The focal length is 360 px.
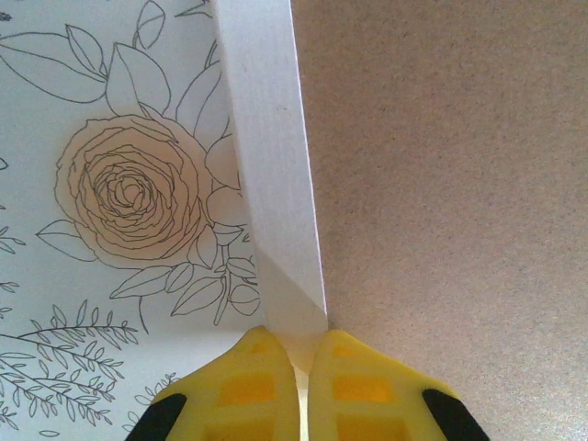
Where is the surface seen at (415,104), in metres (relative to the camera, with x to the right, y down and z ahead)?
(0.029, -0.029, 0.087)

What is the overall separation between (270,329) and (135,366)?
0.146ft

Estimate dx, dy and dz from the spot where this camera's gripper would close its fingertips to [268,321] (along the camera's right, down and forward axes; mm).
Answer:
(-9, -7, 3)

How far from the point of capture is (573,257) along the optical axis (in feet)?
0.334

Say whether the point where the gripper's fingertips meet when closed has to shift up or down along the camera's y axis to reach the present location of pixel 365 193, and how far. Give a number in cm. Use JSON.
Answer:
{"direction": "up", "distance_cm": 4.2}

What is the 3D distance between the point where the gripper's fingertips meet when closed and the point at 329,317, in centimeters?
1.3

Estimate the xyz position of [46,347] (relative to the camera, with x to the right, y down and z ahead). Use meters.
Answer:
(-0.073, 0.037, 0.103)

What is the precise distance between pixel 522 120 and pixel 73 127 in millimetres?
112

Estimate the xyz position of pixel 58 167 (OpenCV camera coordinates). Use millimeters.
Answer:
(-60, -14, 90)

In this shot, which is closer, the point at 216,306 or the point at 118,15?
the point at 118,15

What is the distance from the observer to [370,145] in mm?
90

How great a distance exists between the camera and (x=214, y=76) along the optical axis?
0.086 meters

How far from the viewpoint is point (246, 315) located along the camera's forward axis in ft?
0.340

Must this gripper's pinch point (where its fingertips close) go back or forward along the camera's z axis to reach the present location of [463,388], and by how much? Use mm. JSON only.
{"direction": "forward", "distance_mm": 19}

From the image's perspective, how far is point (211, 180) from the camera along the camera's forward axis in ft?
0.303

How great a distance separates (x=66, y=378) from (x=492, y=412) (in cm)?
13.5

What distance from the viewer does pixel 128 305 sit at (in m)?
0.101

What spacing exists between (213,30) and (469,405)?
0.132 meters

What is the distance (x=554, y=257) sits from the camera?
3.98 inches

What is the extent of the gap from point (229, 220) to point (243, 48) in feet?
0.138

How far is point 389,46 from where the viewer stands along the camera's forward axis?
0.083 m

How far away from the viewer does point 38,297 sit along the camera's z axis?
9.9 centimetres

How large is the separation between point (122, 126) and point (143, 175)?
0.042 feet
